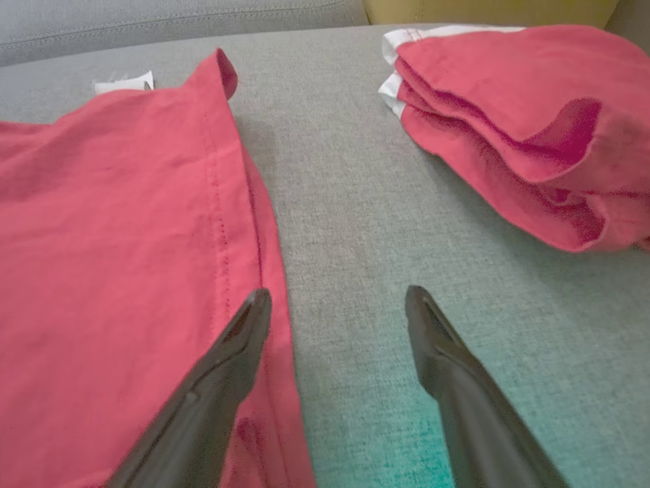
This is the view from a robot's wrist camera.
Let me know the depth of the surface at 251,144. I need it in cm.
17.8
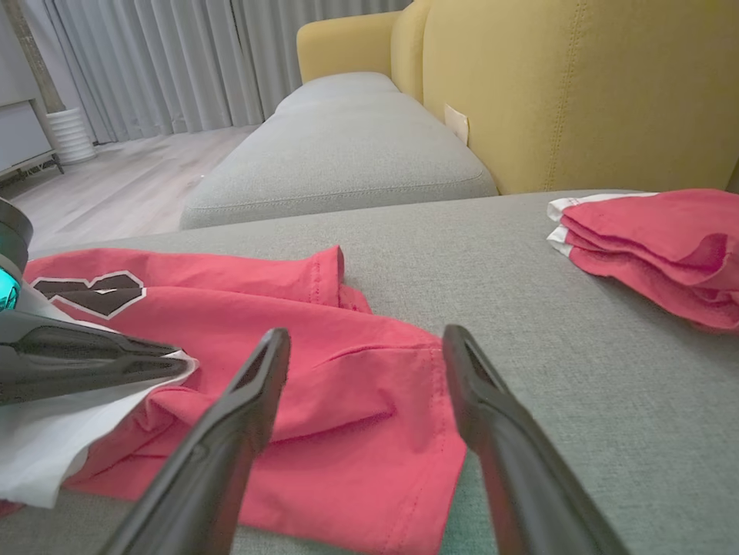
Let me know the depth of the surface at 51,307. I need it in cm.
18.9
